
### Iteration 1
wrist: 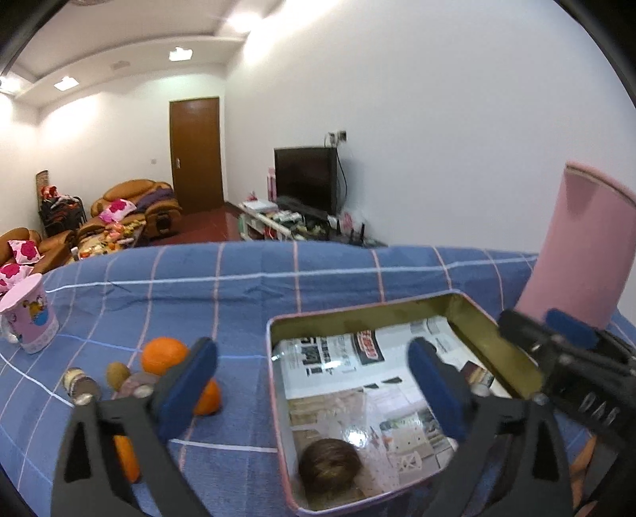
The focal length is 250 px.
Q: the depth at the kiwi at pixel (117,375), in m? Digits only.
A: 0.15

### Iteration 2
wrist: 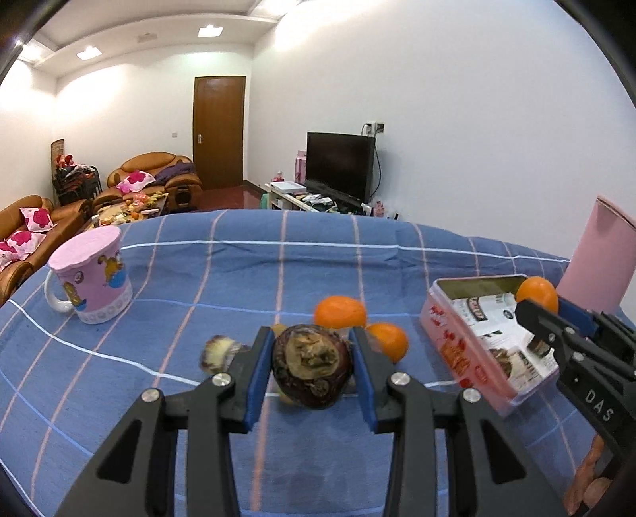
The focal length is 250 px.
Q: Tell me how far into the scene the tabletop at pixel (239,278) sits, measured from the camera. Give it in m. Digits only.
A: 0.27
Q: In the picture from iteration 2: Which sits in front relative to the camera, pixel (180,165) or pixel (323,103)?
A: pixel (323,103)

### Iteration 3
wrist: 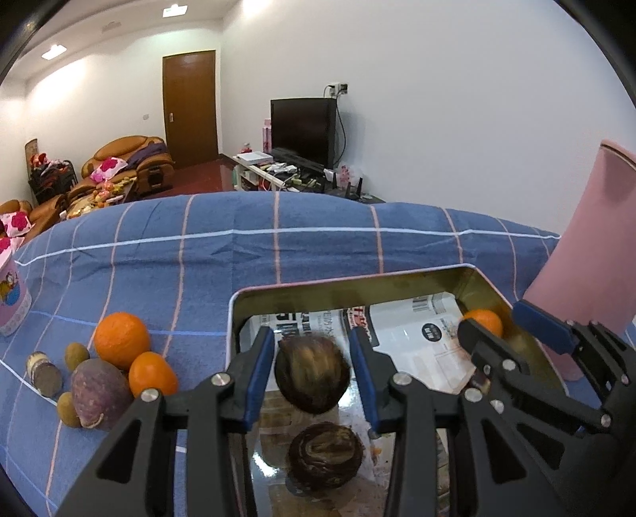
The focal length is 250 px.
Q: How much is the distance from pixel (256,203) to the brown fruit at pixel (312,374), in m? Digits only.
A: 0.17
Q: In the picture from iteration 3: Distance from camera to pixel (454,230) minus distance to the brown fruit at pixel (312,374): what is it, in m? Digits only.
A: 0.12

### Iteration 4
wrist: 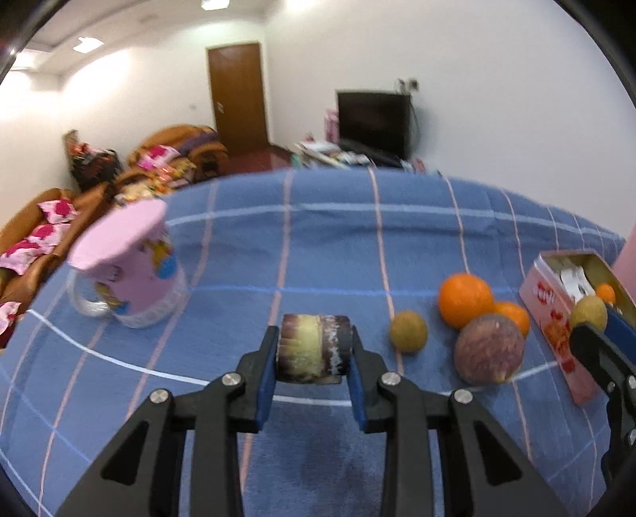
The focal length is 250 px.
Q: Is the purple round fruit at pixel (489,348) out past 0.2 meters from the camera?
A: No.
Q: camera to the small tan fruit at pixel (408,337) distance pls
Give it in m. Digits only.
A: 0.15
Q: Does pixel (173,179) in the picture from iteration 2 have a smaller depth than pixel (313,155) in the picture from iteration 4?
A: No.
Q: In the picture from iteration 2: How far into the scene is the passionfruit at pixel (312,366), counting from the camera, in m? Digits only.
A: 0.10
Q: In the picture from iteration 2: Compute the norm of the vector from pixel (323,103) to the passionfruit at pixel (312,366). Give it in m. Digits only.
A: 2.33
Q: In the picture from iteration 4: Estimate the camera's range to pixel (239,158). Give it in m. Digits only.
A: 3.63
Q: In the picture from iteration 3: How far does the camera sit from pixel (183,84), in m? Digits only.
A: 2.61
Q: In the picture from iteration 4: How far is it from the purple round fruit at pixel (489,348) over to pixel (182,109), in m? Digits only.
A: 4.28
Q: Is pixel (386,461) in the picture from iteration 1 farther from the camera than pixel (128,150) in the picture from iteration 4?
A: No.
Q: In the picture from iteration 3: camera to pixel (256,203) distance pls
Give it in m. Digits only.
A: 0.22
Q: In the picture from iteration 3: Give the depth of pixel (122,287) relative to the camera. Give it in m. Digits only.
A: 0.19
